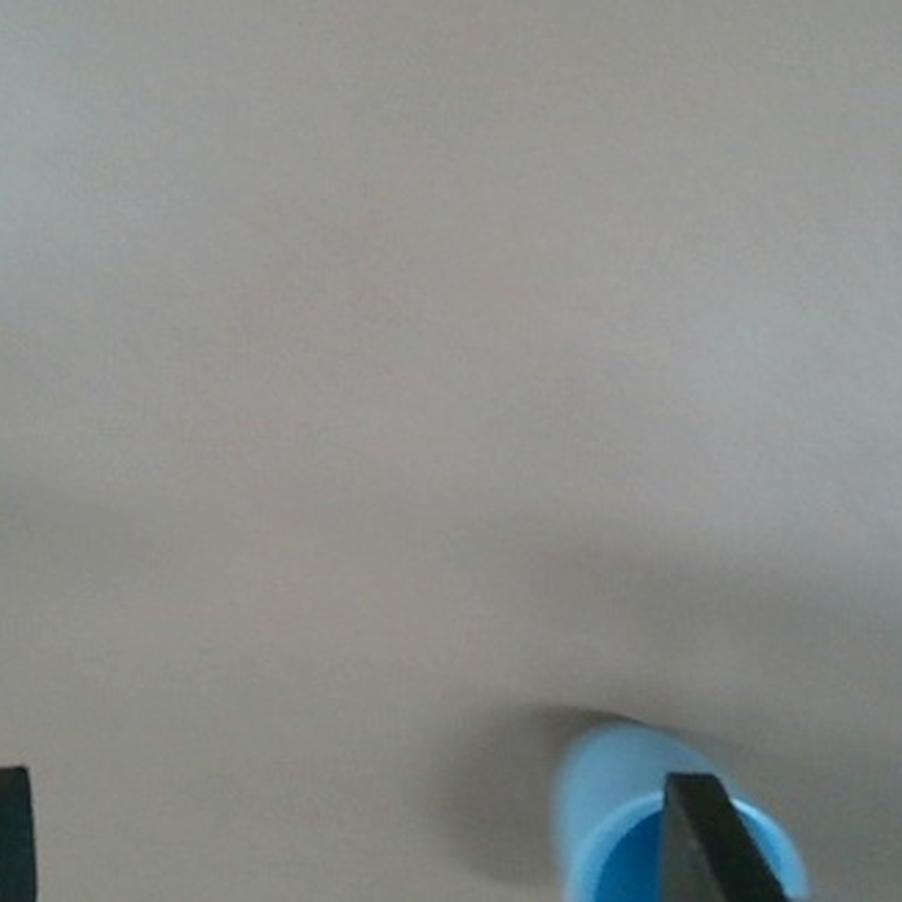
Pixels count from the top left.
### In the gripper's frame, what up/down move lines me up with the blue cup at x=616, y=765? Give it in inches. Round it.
down: 4

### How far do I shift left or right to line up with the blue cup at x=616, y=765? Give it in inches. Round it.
right: 4

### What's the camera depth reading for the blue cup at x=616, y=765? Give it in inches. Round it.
17

